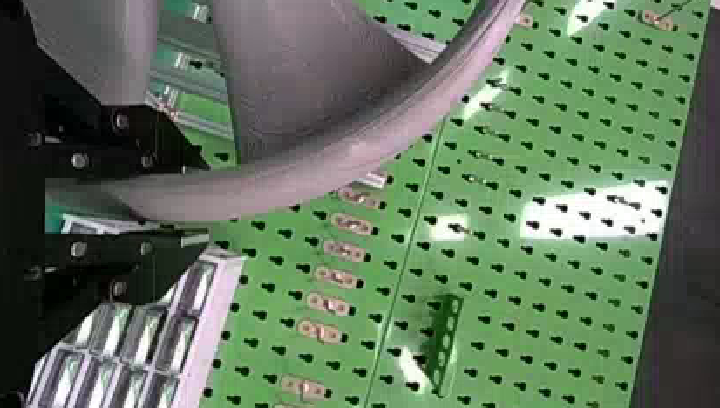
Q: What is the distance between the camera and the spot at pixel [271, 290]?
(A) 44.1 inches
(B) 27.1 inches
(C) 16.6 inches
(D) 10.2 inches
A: (B)
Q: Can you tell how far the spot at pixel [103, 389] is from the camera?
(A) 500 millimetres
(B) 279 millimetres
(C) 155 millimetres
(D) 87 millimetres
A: (A)
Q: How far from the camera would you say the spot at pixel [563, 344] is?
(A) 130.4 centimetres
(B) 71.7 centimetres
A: (B)
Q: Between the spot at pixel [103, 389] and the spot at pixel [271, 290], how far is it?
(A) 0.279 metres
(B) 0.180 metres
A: (A)
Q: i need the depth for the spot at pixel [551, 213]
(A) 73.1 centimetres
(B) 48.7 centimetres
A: (A)
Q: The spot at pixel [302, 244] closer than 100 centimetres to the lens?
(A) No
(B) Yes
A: (B)
